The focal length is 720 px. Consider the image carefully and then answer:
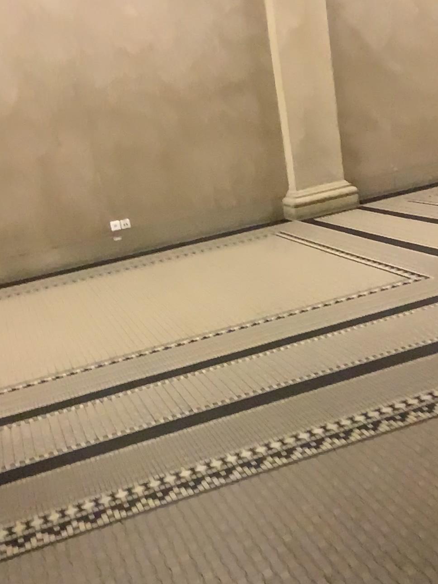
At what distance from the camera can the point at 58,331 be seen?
4820 mm

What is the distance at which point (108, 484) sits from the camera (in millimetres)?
2748

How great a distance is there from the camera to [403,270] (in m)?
4.77

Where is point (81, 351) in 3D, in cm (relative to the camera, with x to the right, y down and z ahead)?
(-82, 36, 432)

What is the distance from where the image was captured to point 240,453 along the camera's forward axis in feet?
9.14

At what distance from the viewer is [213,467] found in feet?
8.90

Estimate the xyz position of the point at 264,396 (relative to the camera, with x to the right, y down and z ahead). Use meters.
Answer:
(0.21, 0.48, 3.34)

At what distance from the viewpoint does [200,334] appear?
4332mm

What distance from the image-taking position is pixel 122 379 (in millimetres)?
3849

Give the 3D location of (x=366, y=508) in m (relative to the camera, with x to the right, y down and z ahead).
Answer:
(0.48, 0.70, 2.33)

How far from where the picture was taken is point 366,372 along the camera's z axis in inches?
134

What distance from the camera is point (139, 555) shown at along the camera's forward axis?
7.56 ft
